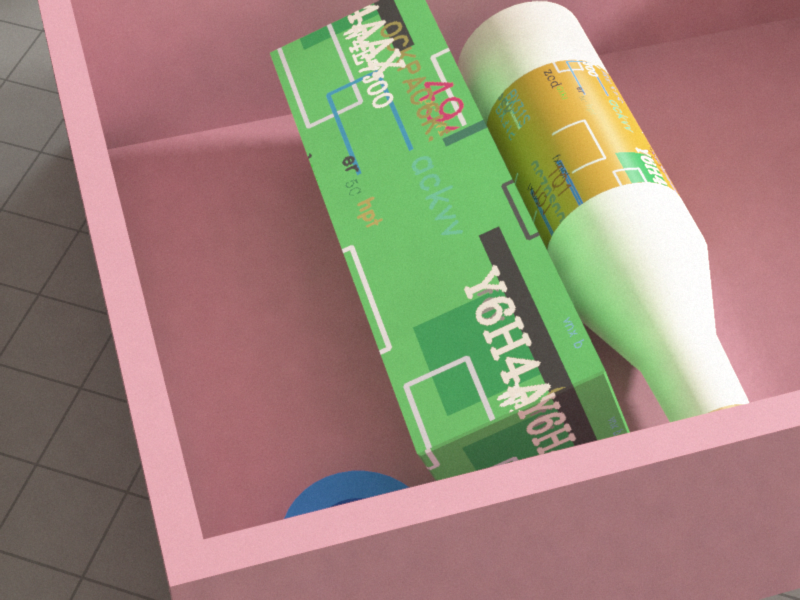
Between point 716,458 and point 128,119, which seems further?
point 128,119

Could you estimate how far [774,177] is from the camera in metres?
0.647

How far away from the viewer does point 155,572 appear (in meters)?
0.517

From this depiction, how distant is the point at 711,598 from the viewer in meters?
0.502

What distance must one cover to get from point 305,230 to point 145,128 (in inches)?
3.62

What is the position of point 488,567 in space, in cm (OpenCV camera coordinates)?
(2.7, 8.1, 43.0)

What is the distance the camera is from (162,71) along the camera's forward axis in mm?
622

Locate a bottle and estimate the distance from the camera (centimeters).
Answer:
(601,203), 55.6 centimeters

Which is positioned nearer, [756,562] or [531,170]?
[756,562]

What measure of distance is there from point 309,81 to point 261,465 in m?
0.155

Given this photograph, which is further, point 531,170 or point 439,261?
point 531,170

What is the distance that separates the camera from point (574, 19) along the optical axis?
636 millimetres

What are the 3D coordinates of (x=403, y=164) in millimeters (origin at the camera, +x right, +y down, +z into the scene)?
(1, -51, 533)

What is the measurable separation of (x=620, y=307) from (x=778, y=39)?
236mm

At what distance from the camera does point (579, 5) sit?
0.667 m

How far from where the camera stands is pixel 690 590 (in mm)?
491

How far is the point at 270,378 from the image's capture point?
569 mm

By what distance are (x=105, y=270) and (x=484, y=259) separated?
0.434 feet
